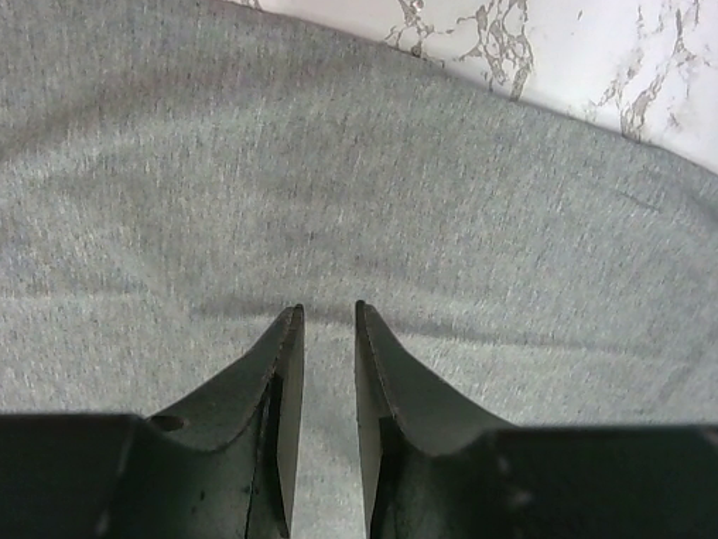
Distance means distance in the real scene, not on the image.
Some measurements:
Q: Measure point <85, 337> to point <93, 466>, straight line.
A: 23.3 cm
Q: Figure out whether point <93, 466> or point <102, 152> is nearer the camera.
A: point <93, 466>
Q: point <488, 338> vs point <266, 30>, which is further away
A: point <488, 338>
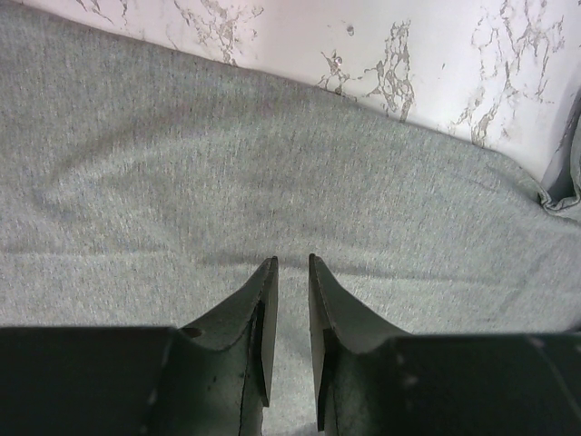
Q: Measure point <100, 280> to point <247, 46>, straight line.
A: 17.7 cm
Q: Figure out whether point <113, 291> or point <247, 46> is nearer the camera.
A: point <247, 46>
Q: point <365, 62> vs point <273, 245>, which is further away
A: point <273, 245>
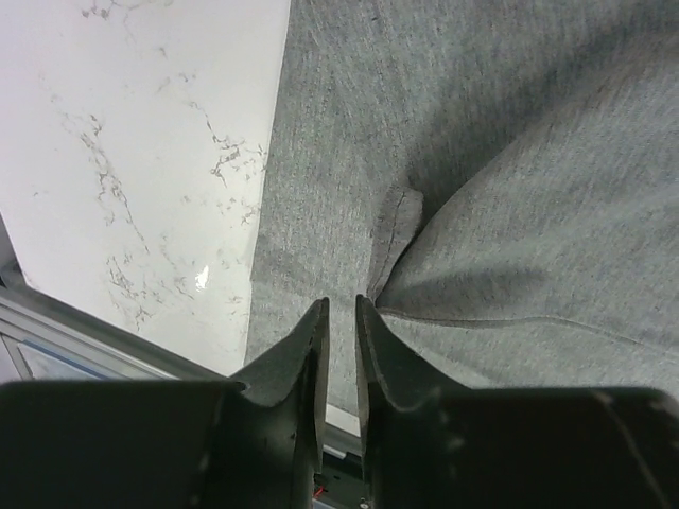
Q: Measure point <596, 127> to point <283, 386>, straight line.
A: 13.0 cm
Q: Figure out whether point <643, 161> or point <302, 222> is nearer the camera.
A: point <643, 161>
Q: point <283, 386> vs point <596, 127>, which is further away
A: point <596, 127>
